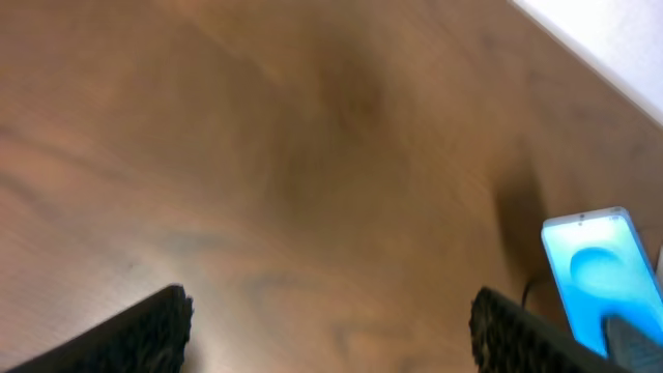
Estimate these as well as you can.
**Question:** Looking at the gripper, is the phone located at (597, 258) off to its left or its right? Use a full sentence.
**Answer:** Measured against the claw, the phone located at (597, 258) lies right.

**Question:** In the approach direction, what's the distance between the fingertips and the phone located at (597, 258)? Use a full sentence.
**Answer:** Moving straight along its axis, the tool tip reaches the level of the phone located at (597, 258) after 17.5 cm.

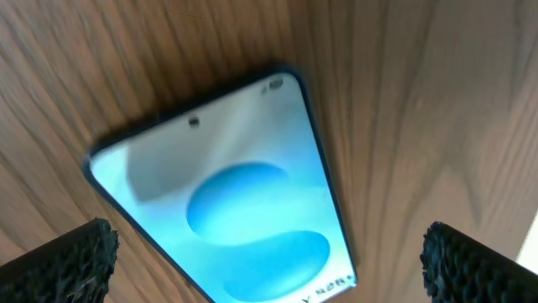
**Question:** Looking at the gripper, is the phone off to its left or its right? Use a full sentence.
**Answer:** Measured against the claw, the phone lies left.

**Question:** In the approach direction, what's the distance between the fingertips and the phone? Use a full sentence.
**Answer:** Moving straight along its axis, the tool tip reaches the level of the phone after 2.1 cm.

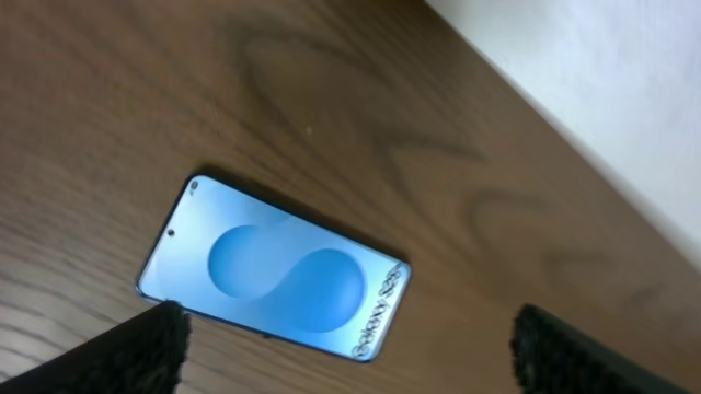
**Question:** Looking at the gripper, is the phone off to its left or its right? Use a full sentence.
**Answer:** Measured against the claw, the phone lies left.

**Question:** In the approach direction, what's the distance between the fingertips and the phone? Use a full sentence.
**Answer:** Moving straight along its axis, the tool tip reaches the level of the phone after 9.7 cm.

